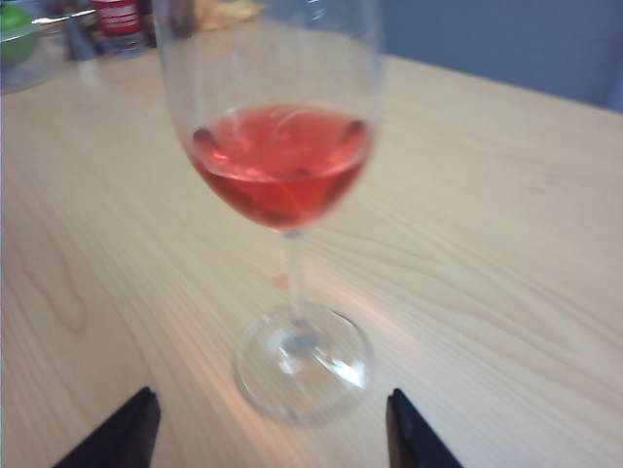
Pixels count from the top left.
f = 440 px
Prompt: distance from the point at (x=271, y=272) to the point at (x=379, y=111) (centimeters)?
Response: 30.0 centimeters or so.

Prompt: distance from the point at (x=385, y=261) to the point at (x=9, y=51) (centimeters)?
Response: 62.4 centimeters or so.

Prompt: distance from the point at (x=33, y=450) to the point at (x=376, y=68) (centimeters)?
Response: 59.6 centimeters or so.

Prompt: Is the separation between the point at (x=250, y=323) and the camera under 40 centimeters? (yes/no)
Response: yes

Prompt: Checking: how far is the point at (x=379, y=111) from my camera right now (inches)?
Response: The point at (x=379, y=111) sits about 20.7 inches away.

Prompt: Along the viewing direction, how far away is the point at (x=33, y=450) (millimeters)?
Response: 205 millimeters from the camera.

